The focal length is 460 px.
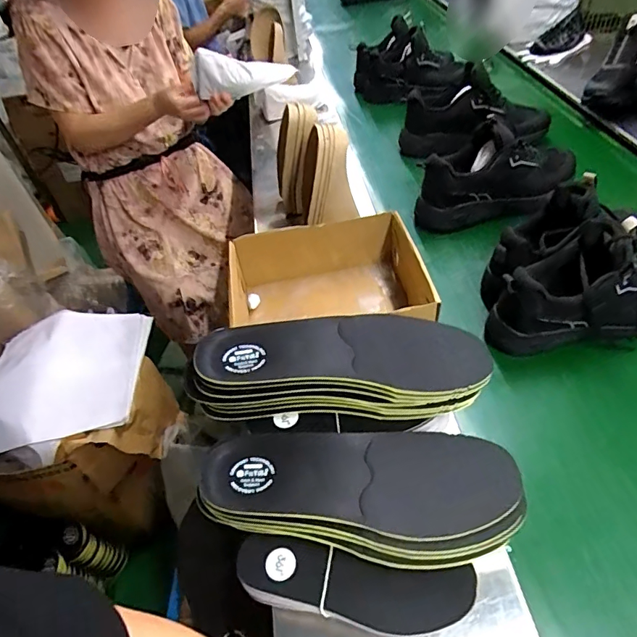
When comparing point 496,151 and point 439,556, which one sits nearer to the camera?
point 439,556

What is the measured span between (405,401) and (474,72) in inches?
31.10

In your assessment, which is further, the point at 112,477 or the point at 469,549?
the point at 112,477

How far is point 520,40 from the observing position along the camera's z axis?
130.4 cm

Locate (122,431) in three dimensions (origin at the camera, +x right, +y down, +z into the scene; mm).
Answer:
(-412, 238, 957)

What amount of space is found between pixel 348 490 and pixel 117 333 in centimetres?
82.6

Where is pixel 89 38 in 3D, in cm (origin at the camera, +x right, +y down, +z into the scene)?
(-46.4, -56.8, 92.1)

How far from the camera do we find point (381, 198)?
3.402 feet

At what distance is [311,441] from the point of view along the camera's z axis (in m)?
0.447

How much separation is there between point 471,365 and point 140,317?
858mm

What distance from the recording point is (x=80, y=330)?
1053 millimetres

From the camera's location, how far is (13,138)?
2.019m

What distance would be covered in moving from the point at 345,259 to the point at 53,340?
70.5 centimetres

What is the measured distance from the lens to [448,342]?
52.3 centimetres

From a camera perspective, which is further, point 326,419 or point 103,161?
point 103,161

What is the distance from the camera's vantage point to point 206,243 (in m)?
1.242

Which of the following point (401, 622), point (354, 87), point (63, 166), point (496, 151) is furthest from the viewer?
point (63, 166)

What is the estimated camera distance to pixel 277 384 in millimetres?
437

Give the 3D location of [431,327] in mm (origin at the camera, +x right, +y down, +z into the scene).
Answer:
(128, 10, 519)

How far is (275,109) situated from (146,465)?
0.976 m

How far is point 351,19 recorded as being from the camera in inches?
68.97

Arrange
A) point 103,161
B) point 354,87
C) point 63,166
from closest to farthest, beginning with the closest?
point 103,161 → point 354,87 → point 63,166

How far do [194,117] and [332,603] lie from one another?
37.73 inches
